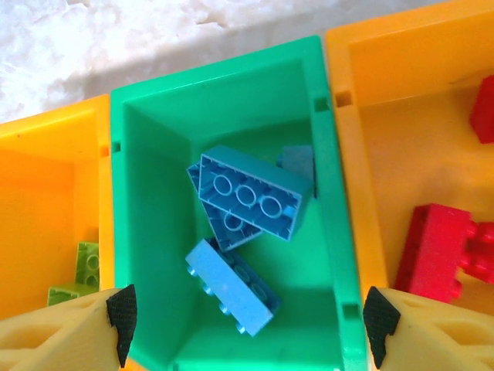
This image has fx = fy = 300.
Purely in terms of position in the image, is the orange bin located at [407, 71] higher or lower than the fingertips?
The orange bin located at [407, 71] is higher in the image.

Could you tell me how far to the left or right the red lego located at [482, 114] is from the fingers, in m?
0.135m right.

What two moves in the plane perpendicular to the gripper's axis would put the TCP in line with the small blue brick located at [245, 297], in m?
The sideways and vertical offset from the gripper's axis to the small blue brick located at [245, 297] is 0.001m left and 0.065m down.

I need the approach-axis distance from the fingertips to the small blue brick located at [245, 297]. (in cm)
Looks like 6.6cm.

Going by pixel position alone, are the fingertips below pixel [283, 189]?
Yes.

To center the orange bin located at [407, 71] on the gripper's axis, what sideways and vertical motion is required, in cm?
The in-plane displacement from the gripper axis to the orange bin located at [407, 71] amounts to 8.6cm right and 5.9cm up.

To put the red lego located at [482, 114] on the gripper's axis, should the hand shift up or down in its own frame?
In the end effector's frame, pointing straight at the red lego located at [482, 114] requires the gripper to move up.

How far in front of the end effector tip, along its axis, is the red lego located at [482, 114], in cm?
About 10.4cm along the axis.

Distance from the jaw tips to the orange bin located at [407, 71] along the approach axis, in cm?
Still 10.5cm.

